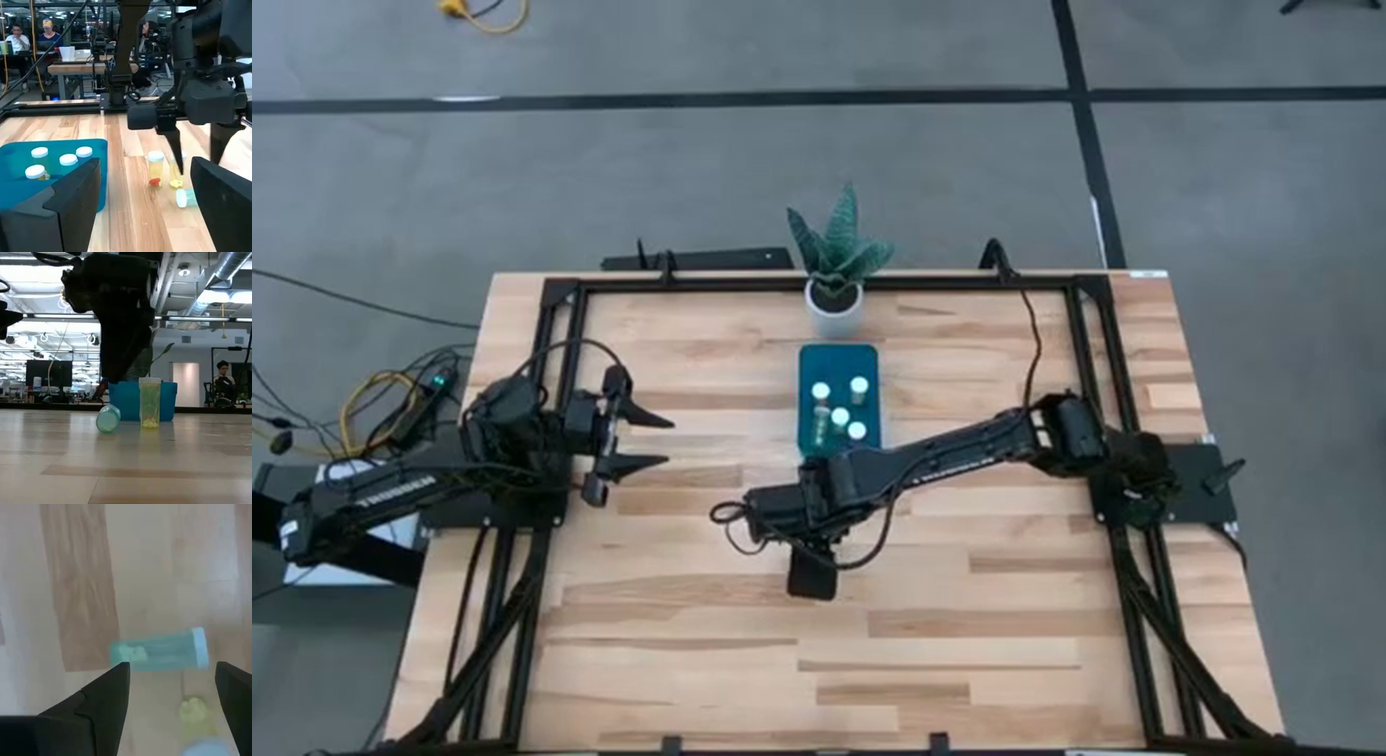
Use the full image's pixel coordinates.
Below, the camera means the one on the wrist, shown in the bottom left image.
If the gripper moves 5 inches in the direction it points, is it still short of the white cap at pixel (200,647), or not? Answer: no
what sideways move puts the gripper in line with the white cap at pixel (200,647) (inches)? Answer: 1 to the right
